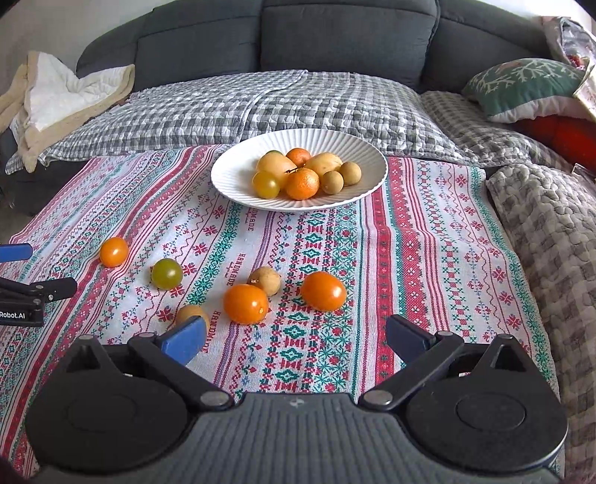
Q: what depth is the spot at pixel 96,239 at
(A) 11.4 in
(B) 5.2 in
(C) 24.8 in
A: (A) 11.4 in
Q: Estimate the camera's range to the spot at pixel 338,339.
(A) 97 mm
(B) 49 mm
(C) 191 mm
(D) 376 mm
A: (C) 191 mm
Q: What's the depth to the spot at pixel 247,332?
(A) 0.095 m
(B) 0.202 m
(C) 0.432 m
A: (B) 0.202 m
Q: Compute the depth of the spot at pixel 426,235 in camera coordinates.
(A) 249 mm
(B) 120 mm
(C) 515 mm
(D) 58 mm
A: (A) 249 mm
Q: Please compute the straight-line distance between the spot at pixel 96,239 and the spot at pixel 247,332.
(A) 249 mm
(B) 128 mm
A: (A) 249 mm
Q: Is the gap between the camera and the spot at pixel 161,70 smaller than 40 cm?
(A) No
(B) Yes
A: (A) No
